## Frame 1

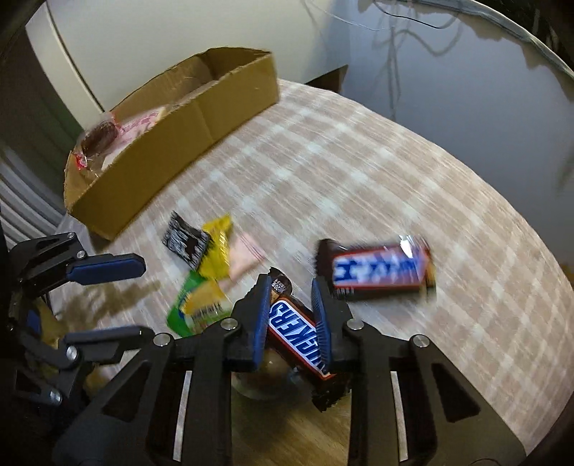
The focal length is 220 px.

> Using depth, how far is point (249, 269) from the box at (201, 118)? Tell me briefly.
I get 5.6 in.
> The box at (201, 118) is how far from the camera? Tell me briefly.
It's roughly 6.8 in from the lens.
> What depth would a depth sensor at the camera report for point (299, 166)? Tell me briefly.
Around 7.0 in.
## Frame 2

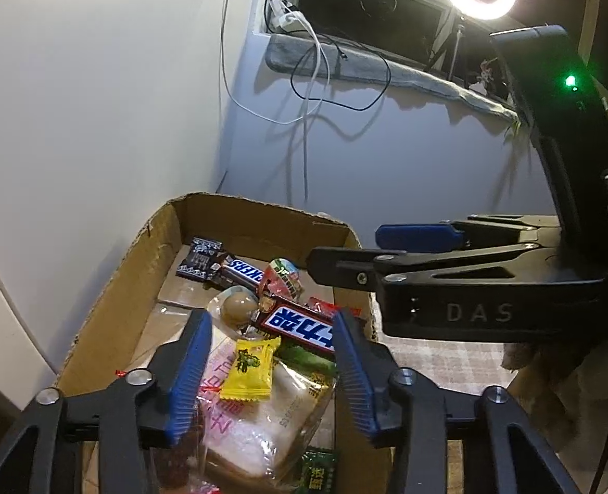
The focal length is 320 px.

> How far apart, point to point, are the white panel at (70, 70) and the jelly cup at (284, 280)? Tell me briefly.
8.3 in
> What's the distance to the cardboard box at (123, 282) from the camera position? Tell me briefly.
Estimated at 7.6 in.
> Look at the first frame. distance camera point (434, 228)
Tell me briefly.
It's about 5.3 in away.
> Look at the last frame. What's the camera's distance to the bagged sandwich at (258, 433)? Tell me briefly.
About 6.0 in.
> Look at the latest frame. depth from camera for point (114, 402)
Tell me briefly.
Close to 2.5 in.
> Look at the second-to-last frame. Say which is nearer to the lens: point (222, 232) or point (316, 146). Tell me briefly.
Point (222, 232) is nearer the lens.
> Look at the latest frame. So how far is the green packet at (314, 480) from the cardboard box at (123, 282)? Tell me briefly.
roughly 7.1 in
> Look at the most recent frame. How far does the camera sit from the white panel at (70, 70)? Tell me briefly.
I'd estimate 4.6 in.
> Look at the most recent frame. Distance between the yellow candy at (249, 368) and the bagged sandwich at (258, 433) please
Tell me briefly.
Approximately 1.5 in.
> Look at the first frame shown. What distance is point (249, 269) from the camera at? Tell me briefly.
The depth is 5.6 in.
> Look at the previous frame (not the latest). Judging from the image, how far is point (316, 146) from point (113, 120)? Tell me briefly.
About 9.0 in.
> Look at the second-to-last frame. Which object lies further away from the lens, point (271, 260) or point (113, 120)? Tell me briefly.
Point (113, 120), by depth.
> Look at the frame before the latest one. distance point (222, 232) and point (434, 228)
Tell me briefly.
I get 6.0 in.
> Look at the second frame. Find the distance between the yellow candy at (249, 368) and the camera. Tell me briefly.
It's roughly 6.6 in from the lens.
